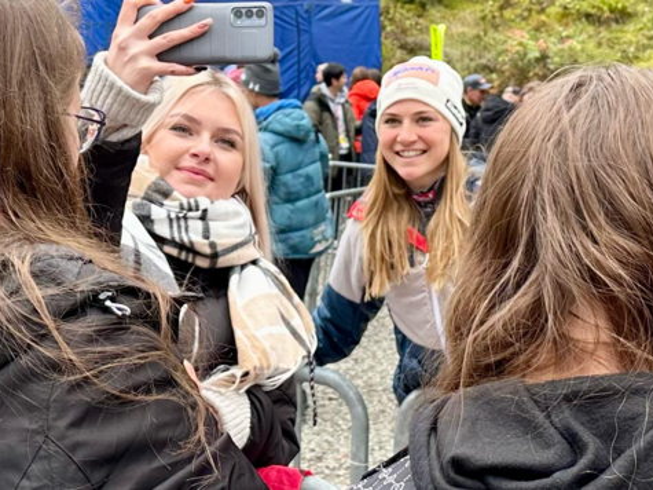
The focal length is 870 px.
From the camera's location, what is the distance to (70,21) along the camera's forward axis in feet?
4.95

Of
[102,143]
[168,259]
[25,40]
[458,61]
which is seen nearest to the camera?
[25,40]

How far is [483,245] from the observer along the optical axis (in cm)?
154

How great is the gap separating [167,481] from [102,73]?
1.01 metres

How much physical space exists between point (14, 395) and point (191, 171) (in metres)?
1.52

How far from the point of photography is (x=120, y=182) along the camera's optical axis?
6.24ft

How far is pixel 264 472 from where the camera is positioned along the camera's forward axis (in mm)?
2142

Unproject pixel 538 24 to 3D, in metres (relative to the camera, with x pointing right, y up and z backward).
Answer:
(5.27, 5.49, -21.67)

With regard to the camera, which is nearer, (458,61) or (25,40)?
(25,40)

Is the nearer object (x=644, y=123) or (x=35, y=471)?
(x=35, y=471)

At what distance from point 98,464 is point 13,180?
459mm

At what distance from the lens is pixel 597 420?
127cm

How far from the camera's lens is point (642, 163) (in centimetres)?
138

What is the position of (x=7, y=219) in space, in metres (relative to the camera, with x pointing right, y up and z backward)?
(-0.48, 0.04, -1.33)

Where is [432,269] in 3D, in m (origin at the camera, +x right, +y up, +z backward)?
(0.37, -0.08, -3.03)

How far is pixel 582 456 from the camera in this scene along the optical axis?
1.24 m

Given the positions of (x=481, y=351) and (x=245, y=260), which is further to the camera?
(x=245, y=260)

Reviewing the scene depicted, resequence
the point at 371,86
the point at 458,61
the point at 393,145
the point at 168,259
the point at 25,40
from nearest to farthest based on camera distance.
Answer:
the point at 25,40 → the point at 168,259 → the point at 393,145 → the point at 371,86 → the point at 458,61

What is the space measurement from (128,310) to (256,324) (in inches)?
40.7

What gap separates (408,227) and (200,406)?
6.21 ft

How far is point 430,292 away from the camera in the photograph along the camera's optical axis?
309cm

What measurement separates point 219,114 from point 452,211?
2.98 feet

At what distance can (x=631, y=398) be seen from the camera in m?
1.27
